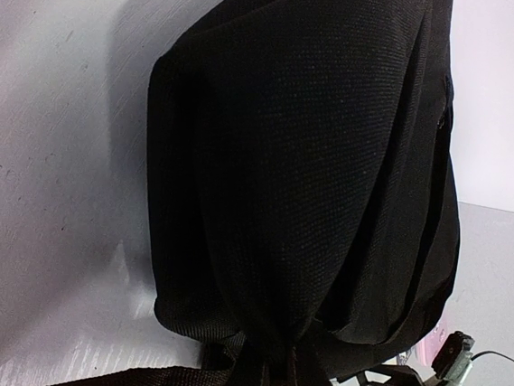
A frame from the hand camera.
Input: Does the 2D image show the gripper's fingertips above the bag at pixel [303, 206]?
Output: No.
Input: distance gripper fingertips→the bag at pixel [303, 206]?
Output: 1.9 inches.
